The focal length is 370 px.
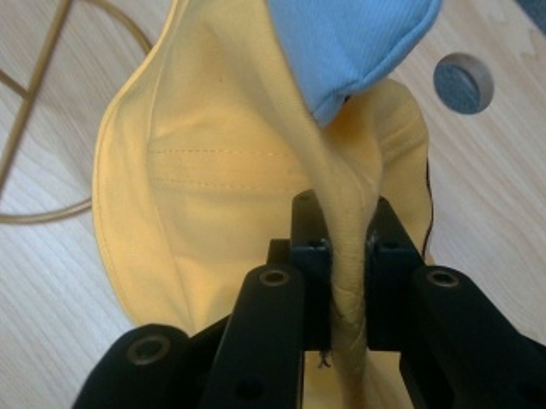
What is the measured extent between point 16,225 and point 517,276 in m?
0.335

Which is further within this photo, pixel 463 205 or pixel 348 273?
pixel 463 205

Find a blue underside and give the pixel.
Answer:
[348, 43]

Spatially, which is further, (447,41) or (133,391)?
(447,41)

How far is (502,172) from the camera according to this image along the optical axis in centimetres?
26.4

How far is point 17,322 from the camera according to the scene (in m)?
0.229

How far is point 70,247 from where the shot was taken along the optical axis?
236 millimetres

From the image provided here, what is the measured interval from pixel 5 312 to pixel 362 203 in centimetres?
23.7

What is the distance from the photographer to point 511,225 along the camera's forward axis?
0.259 metres

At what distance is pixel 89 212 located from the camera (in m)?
0.240

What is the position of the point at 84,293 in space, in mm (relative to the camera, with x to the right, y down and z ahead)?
(-114, 55, 233)

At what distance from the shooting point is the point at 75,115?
0.247m

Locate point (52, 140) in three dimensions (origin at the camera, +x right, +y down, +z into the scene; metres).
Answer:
(-0.139, -0.041, 0.244)

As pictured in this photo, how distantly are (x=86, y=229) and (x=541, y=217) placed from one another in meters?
0.317

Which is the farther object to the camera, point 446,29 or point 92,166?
point 446,29

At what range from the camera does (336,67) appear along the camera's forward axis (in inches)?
3.03

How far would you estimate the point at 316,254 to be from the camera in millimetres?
79

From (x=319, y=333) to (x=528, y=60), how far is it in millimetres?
309
